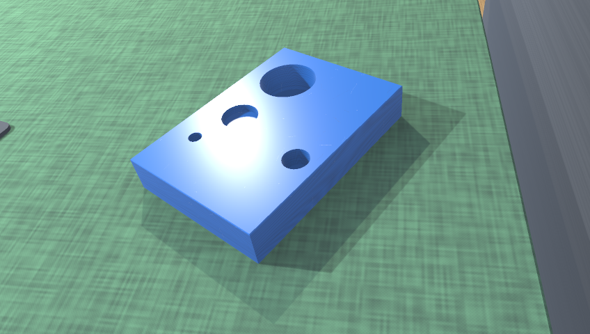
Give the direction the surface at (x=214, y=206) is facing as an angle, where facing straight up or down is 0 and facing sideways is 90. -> ~0°
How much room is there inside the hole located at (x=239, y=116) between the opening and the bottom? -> ~7mm
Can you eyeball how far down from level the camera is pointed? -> ~44°
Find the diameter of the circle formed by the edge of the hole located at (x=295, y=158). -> ~20mm
